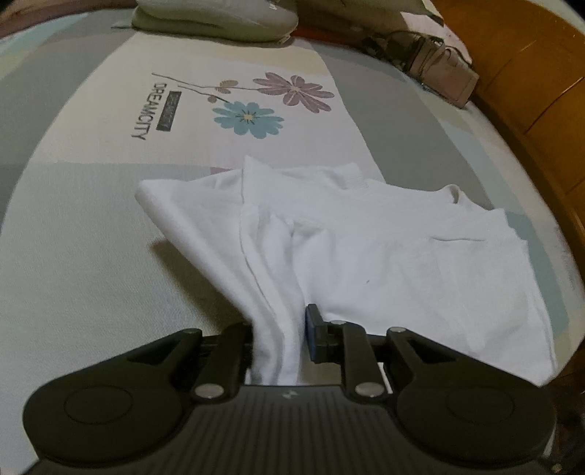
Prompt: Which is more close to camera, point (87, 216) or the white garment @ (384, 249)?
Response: Point (87, 216).

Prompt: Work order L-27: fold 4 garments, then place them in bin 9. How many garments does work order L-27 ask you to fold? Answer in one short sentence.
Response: The work order asks me to fold 4 garments.

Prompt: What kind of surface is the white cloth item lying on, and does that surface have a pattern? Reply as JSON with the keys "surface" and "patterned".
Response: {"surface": "fabric-covered bed", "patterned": true}

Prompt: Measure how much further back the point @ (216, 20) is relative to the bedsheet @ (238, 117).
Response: 2.4 inches.

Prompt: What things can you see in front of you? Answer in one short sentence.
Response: I can see a white piece of clothing or cloth, a patterned sheet with flowers and lettering, some folded fabric at the back, and my black gripper.

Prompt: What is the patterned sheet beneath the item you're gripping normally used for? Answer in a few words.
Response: Covering a bed

